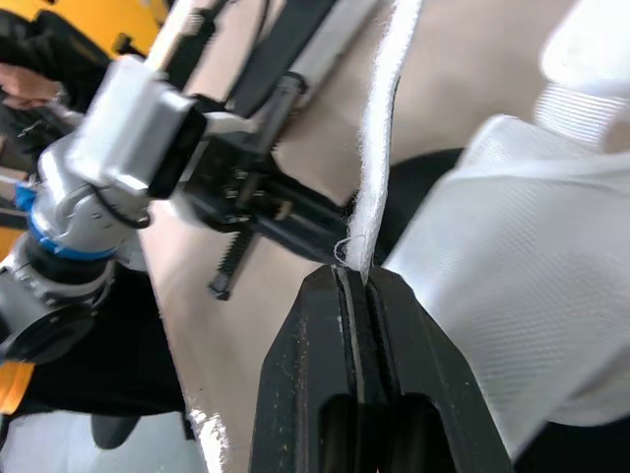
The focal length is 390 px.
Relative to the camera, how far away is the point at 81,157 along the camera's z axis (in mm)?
154

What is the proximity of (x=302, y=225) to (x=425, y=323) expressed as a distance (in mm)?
111

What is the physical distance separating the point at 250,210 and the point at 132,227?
12.0cm

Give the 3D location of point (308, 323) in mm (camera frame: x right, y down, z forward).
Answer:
(-1, 14, 65)

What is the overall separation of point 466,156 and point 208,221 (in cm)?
12.1

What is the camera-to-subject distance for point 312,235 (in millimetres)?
171

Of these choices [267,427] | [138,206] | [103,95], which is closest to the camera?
[267,427]

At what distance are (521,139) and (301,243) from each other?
98 millimetres

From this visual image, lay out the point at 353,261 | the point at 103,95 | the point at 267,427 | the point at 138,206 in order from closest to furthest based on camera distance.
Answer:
the point at 267,427, the point at 353,261, the point at 103,95, the point at 138,206

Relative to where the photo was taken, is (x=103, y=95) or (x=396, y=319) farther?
(x=103, y=95)

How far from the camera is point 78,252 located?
0.858 feet

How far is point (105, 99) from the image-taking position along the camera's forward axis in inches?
5.86

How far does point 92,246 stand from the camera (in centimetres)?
26.2

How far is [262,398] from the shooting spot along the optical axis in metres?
0.059

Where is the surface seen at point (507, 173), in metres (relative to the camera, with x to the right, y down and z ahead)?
(0.068, -0.023, 0.135)

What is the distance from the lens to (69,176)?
0.234m

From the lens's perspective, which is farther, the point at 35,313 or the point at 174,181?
the point at 35,313

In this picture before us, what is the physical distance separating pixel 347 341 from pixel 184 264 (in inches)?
12.58

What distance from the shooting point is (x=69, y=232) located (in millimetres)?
245

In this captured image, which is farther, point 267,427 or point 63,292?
point 63,292

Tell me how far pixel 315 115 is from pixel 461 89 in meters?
0.115

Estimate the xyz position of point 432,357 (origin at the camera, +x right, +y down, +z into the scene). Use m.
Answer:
(0.019, 0.019, 0.063)

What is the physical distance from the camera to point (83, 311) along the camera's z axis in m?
0.302
